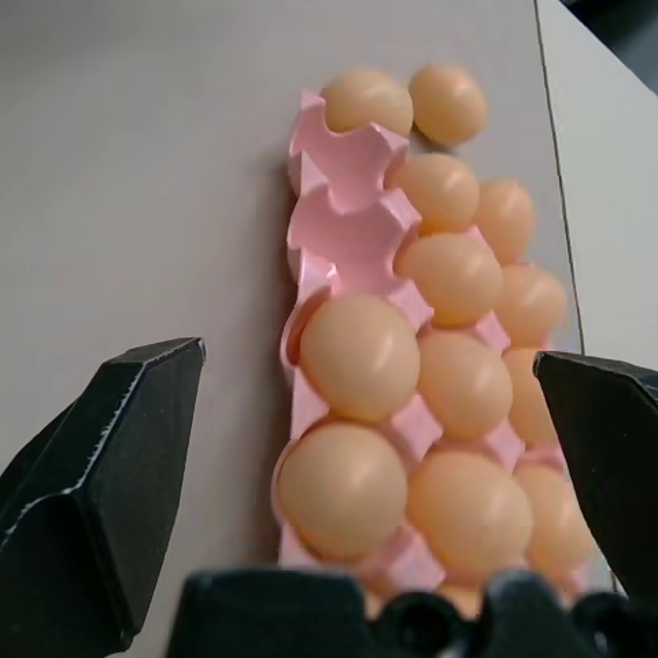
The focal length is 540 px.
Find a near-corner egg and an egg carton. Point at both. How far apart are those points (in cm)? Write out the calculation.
Near-corner egg: pixel (468, 506), depth ≈ 16.7 cm
Egg carton: pixel (351, 225), depth ≈ 21.4 cm
Offset across the image ≈ 10.2 cm
Depth offset = 21.4 - 16.7 = 4.7 cm
Total distance = sqrt(offset across the image^2 + depth offset^2) = sqrt(10.2^2 + 4.7^2) = 11.2 cm
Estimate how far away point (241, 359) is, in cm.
19.4
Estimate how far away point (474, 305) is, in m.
0.21
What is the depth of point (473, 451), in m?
0.20
